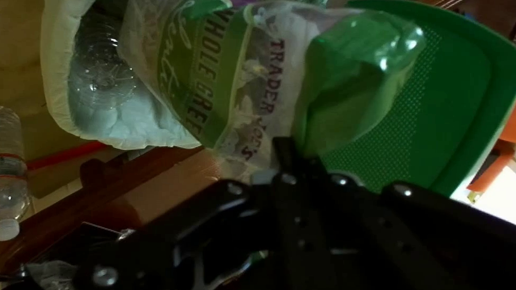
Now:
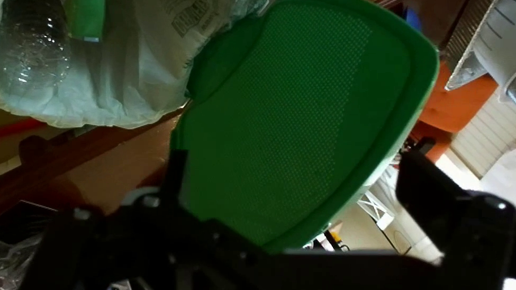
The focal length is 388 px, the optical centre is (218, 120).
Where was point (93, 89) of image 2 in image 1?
[154, 111]
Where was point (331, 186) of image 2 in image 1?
hidden
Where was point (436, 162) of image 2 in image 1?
[498, 175]
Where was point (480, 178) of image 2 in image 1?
out of view
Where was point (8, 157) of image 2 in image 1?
[68, 181]
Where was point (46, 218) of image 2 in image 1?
[107, 239]
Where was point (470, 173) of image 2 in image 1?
out of view
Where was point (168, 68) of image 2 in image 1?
hidden
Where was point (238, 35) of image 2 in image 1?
hidden
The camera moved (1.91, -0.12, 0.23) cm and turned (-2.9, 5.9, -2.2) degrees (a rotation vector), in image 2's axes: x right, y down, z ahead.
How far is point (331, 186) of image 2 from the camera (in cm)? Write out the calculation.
Match in image 1: hidden, so can't triangulate
Depth ≈ 27.4 cm
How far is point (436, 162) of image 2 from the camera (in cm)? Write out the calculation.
Match in image 1: (498, 175)
Lens distortion: small
Corrected for the turn = (498, 175) rotated by (2.9, -5.9, 2.2) degrees = (438, 161)
Shift in x = 438 − 436 = 2 px, too small to triangulate
Depth ≈ 288.8 cm
